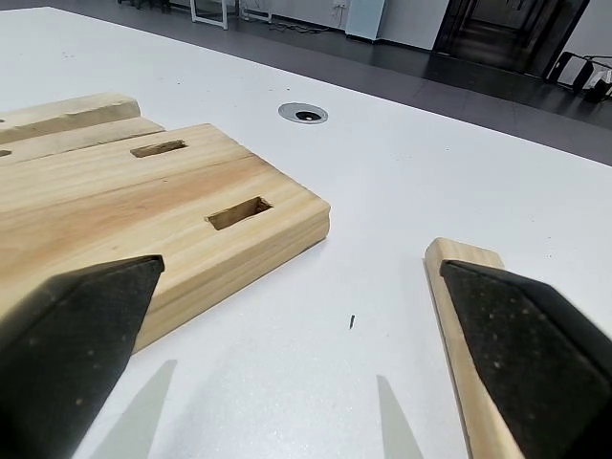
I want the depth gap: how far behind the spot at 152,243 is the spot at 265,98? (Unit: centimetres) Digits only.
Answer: 21.5
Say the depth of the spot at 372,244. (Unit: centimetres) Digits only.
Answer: 19.2
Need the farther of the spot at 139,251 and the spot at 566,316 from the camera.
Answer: spot at 139,251
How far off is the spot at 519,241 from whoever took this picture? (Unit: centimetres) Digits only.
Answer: 21.3
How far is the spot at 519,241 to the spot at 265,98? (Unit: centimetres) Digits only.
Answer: 30.4
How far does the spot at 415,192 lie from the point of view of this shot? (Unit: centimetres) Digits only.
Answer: 24.3
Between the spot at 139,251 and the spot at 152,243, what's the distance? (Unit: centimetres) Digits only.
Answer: 0.7
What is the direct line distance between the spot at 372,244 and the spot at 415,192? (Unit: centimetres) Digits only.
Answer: 8.2
